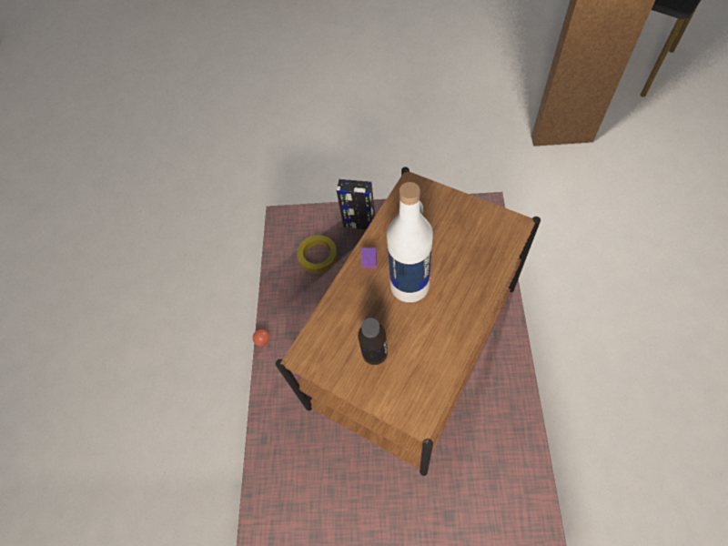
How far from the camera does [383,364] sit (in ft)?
3.138

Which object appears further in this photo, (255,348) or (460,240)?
(255,348)

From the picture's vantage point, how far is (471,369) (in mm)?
1248

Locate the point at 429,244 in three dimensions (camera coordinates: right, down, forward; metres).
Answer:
(0.108, -0.047, 0.861)

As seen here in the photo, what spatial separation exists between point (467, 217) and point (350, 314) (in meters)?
0.321

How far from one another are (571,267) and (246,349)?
139.6cm

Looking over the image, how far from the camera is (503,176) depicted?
2453mm

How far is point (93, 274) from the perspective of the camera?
2.369 meters

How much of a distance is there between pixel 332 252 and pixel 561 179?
1.458m

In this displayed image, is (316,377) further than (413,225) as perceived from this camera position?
Yes

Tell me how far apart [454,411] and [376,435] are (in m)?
0.190

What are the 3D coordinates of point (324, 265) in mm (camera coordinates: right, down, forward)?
(-106, -21, 1408)

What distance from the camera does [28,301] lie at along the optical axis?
2.326m

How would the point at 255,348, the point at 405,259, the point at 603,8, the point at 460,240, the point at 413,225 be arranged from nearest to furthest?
the point at 413,225 → the point at 405,259 → the point at 460,240 → the point at 255,348 → the point at 603,8

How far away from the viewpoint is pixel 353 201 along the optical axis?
1.370m

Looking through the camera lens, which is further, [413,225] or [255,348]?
[255,348]

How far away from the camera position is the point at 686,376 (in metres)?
1.949

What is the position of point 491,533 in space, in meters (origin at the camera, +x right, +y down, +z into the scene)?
(0.266, 0.543, 1.093)

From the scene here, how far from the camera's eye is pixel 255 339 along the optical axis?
130.5cm

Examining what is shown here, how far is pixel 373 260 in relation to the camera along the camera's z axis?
1031 millimetres

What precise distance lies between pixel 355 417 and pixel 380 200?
26.99 inches

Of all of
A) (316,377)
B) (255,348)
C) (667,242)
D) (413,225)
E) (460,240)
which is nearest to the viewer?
(413,225)

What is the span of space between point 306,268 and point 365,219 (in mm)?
210
